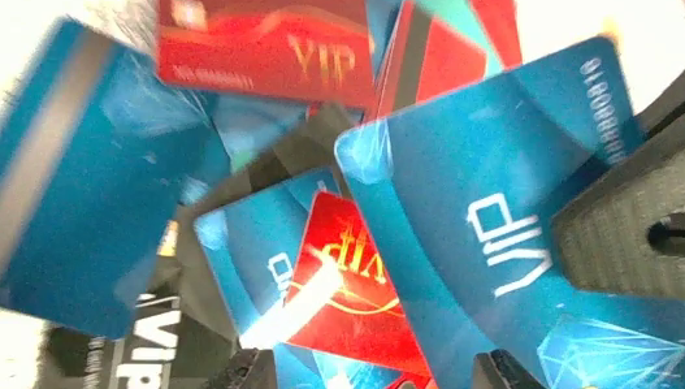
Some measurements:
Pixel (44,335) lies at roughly 6.3 inches from the camera.
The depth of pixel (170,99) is 7.3 inches.
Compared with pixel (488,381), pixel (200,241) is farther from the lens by 4.0 inches.
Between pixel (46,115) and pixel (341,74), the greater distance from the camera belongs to pixel (341,74).
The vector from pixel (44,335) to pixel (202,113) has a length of 3.2 inches.
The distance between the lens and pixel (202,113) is 7.5 inches.
